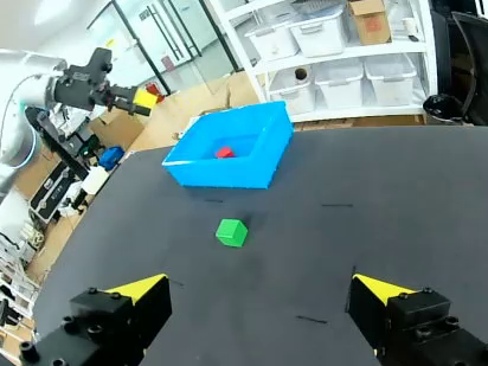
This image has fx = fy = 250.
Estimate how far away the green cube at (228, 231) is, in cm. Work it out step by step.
Actual span ≈ 4.1 cm
Edges: (218, 228), (245, 237)
Apparent span = √((245 - 218)² + (237 - 228)²) = 28 px
Depth = focal length × actual span / apparent span = 250 × 4.1 / 28 = 36.6 cm
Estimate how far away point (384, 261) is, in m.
0.262
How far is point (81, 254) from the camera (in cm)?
51.4
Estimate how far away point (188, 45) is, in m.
3.162
